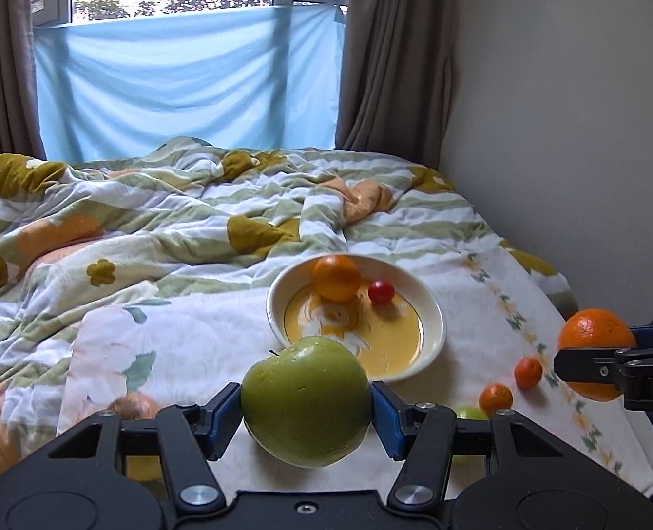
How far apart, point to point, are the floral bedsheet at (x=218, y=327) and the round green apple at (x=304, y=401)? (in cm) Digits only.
29.9
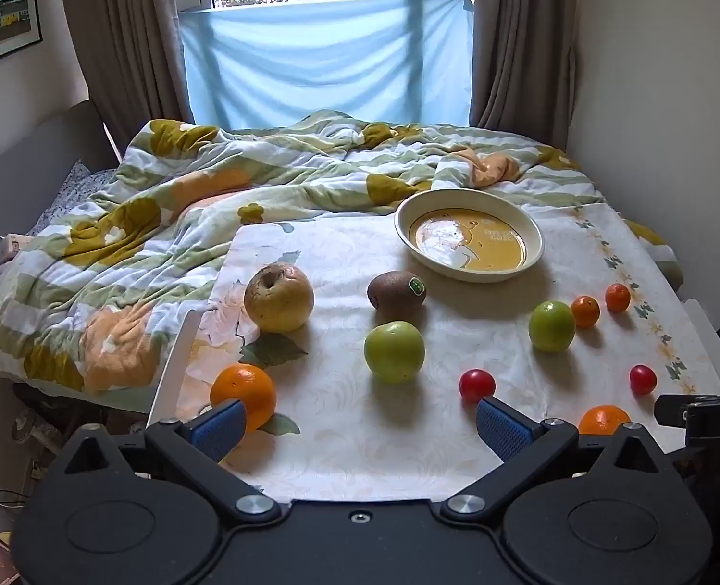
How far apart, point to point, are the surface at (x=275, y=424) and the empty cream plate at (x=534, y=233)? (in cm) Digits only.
39.4
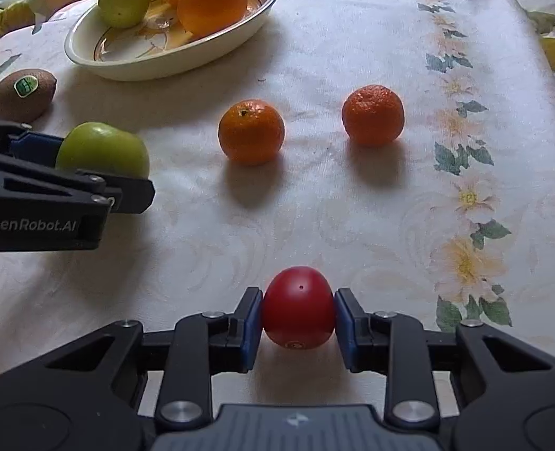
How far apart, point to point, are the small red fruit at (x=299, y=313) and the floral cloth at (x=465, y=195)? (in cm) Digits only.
12.4
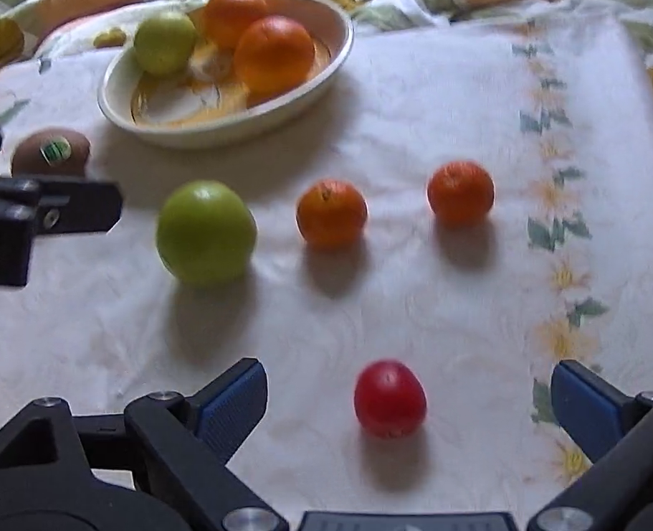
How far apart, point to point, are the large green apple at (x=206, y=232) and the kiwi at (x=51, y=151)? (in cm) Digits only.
16.2
